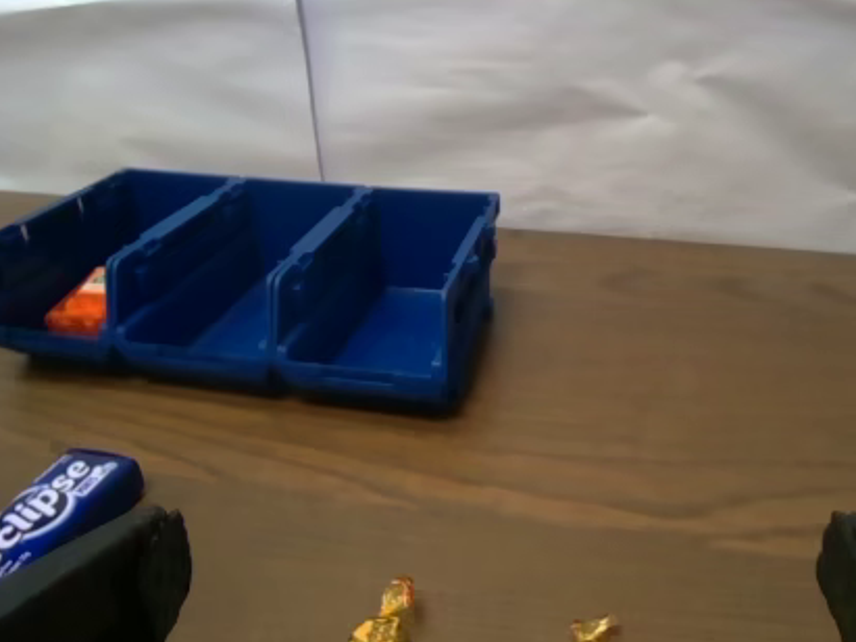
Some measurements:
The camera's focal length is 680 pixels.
The up/down move of the end effector in its own frame that lines it up with the blue pack at (36, 517) is 0.139 metres down.
The arm's lateral step to align the jaws with the blue pack at (36, 517) is 0.202 metres left.
Along the gripper's pointing direction, the blue pack at (36, 517) lies ahead of the fingertips by 0.131 metres.
